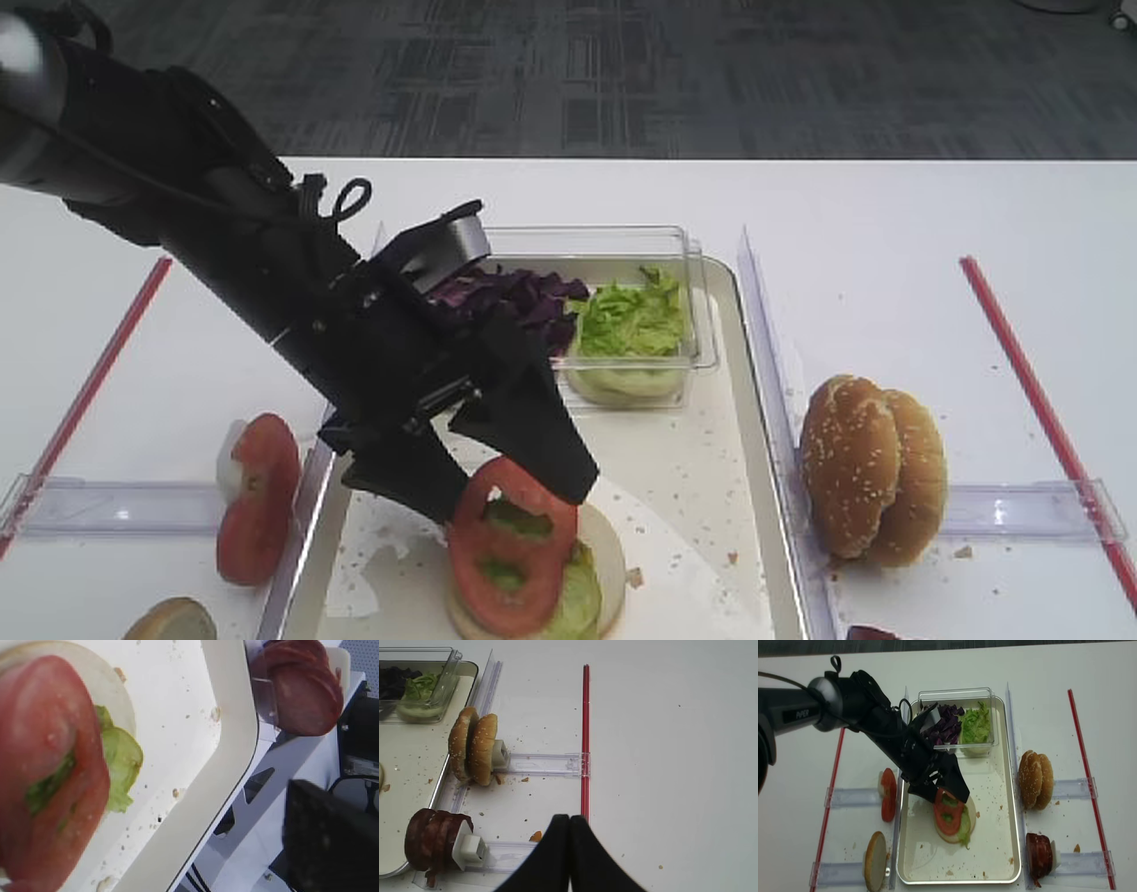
(1) Determine how far the end effector tips are from the tomato slice located at (39, 784).
A) 0.033 metres B) 0.050 metres
Solution: A)
